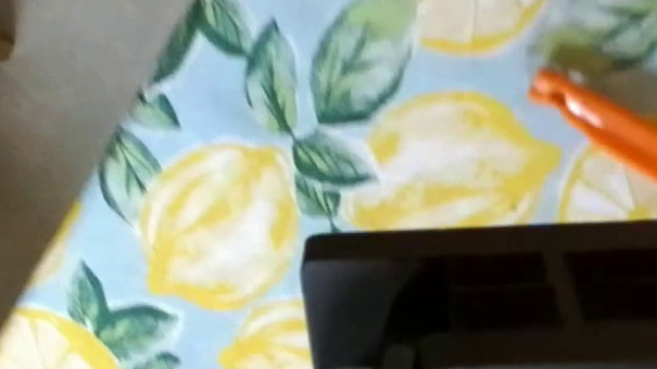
How much depth separates the spot at pixel column 278, row 83 from the spot at pixel column 10, row 81? Round it.
99 cm
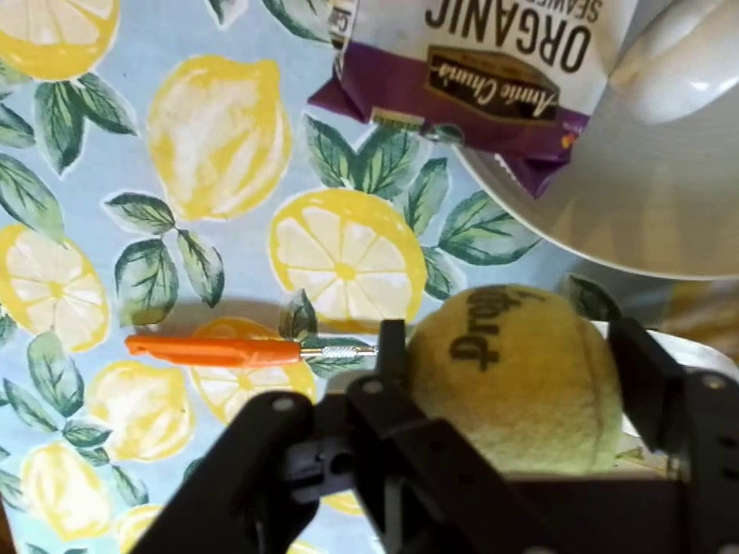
How much depth separates the spot at pixel column 696, row 500 from the spot at pixel column 438, row 410? Round it.
6 cm
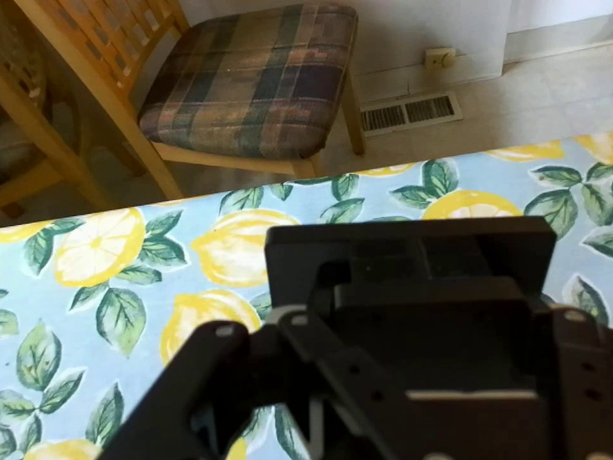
How much depth separates the spot at pixel column 448, row 272 from the spot at pixel column 202, row 68? Round it.
90 cm
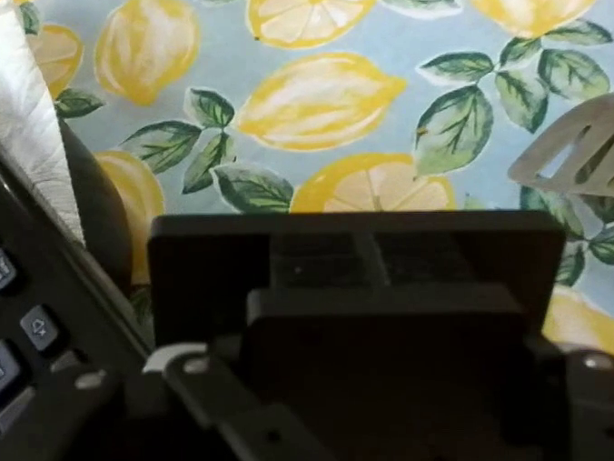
How much depth separates the spot at pixel column 7, row 388 from the spot at pixel column 393, row 188? Round it.
13 cm
